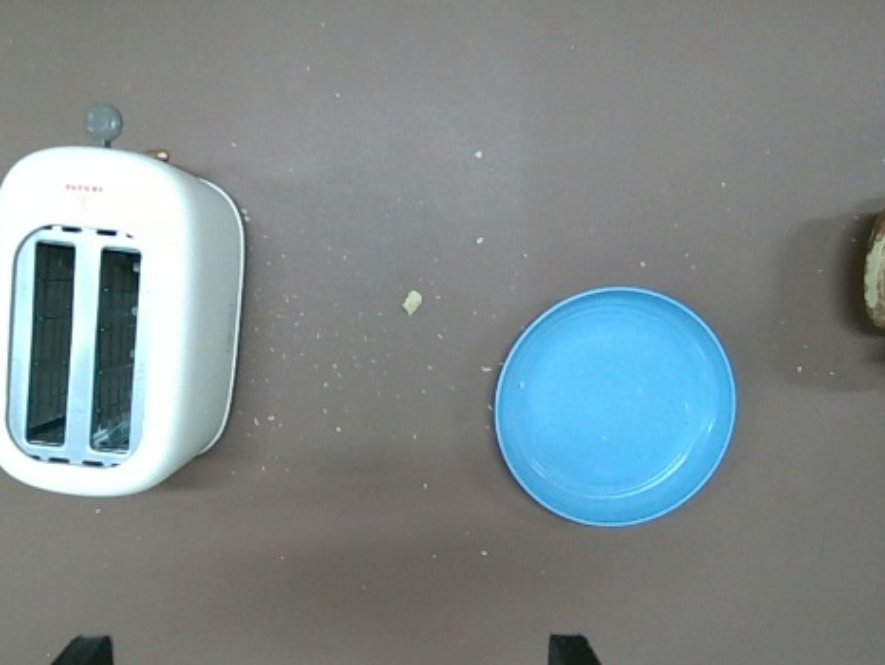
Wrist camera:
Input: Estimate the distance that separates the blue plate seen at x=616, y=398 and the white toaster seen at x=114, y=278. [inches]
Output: Around 15.9 inches
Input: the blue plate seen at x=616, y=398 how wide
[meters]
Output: Around 0.195 meters
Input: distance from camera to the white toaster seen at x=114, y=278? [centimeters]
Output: Around 47.7 centimeters
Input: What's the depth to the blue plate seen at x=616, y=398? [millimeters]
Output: Around 616 millimeters
